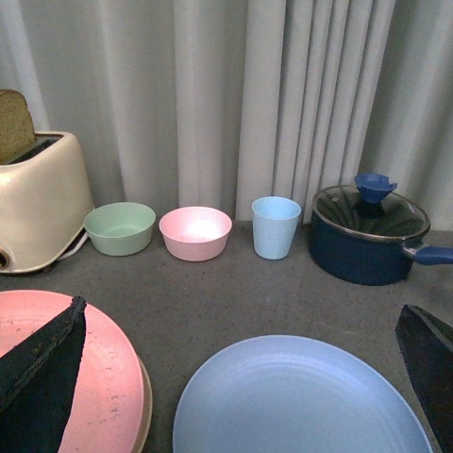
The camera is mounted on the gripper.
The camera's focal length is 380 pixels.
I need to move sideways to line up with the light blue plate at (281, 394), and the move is 2.6 in right.
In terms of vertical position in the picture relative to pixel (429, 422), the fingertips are further up.
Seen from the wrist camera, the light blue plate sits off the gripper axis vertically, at 10.5 in down.
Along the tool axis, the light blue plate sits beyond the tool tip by 6.8 in.
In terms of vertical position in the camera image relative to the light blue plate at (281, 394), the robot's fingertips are further up.
